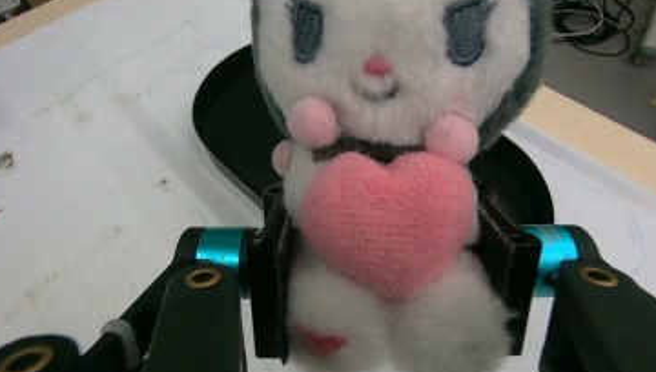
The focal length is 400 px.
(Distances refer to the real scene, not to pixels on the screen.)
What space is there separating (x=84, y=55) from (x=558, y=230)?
484 mm

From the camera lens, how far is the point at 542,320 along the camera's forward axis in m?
0.240

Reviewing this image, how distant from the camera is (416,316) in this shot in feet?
0.249

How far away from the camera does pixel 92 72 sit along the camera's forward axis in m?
0.409

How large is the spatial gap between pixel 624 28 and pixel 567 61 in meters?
0.270

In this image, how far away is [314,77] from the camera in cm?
7.8

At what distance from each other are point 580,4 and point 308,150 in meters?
1.716

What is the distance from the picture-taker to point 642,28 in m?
1.344

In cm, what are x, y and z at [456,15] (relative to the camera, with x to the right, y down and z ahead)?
(2.3, -3.1, 7.1)

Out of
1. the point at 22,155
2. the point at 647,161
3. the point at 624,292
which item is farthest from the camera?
the point at 22,155

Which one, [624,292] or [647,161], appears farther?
[647,161]

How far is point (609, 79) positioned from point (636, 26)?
0.304 metres

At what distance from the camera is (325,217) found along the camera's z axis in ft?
0.244

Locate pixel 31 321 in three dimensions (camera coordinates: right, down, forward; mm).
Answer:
(-200, 92, 266)

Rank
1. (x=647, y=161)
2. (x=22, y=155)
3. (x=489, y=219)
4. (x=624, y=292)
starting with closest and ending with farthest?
(x=624, y=292)
(x=489, y=219)
(x=647, y=161)
(x=22, y=155)

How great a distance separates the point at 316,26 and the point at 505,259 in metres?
0.058

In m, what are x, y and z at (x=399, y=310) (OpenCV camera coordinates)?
(0.014, 0.025, 0.078)

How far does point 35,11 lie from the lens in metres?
0.514

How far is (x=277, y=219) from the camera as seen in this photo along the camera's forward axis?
0.087 metres

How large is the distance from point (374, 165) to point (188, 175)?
0.274 meters

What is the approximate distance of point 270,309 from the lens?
7.8cm

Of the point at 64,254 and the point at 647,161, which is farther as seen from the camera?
the point at 647,161
